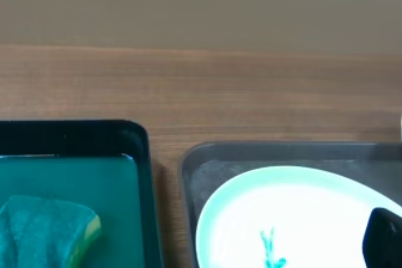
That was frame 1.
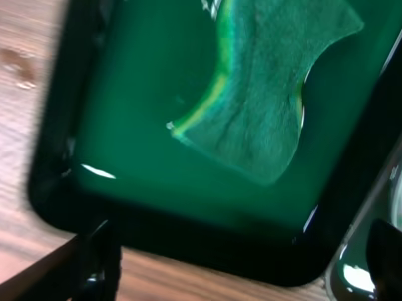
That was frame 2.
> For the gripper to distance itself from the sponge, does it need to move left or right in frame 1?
right
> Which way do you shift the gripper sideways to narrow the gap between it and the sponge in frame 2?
right
